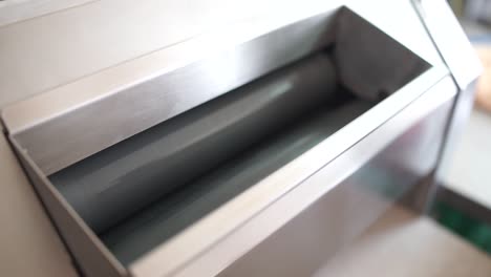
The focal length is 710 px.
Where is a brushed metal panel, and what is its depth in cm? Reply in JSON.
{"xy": [161, 94], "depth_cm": 65.1}
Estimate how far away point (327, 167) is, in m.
0.63
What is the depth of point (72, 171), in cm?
63.9
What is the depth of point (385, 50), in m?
0.77
